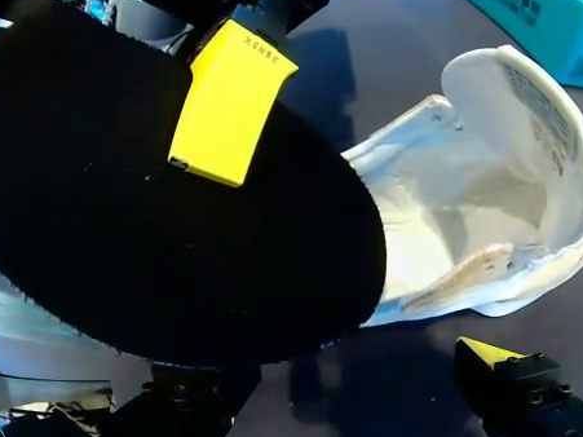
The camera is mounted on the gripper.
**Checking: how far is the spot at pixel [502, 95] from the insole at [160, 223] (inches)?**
4.3 in.

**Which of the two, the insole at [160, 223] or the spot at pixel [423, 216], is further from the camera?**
The spot at pixel [423, 216].

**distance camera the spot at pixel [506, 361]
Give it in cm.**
5.4 cm.

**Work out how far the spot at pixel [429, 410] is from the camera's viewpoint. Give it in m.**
0.141 m.

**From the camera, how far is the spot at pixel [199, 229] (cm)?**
6.0 cm.

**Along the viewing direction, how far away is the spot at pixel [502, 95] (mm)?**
68 mm.

